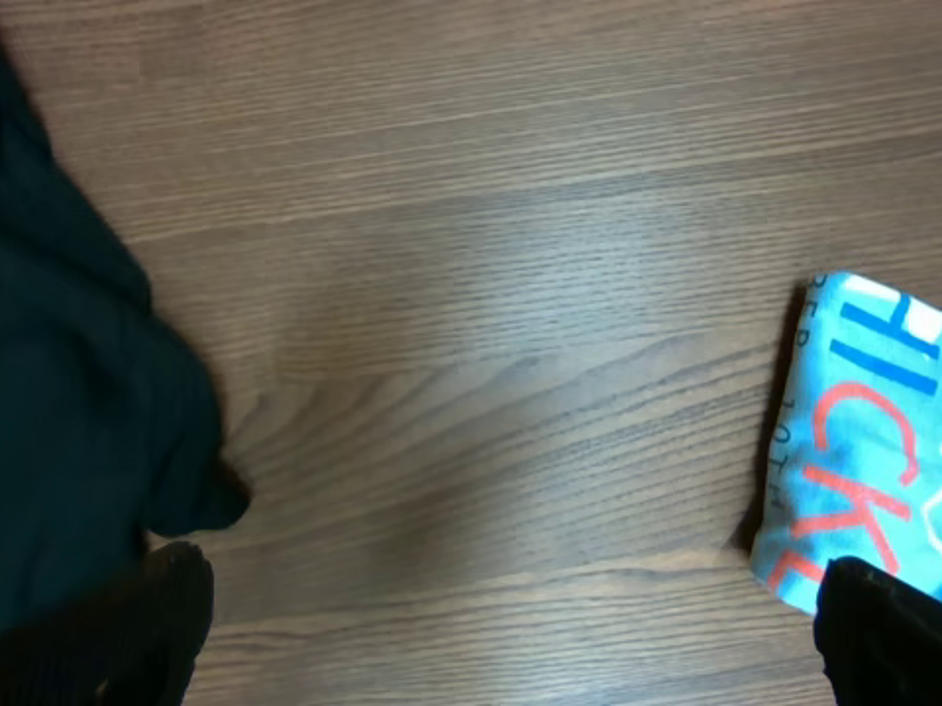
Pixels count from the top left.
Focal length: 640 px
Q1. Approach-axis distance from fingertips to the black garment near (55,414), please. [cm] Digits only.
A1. 19.0

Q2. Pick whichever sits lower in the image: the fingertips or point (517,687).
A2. point (517,687)

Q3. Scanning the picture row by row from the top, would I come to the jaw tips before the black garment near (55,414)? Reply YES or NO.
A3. NO

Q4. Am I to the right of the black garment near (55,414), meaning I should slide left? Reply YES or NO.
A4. YES

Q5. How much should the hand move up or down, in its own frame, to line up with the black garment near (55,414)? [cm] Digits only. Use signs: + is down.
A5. 8.8

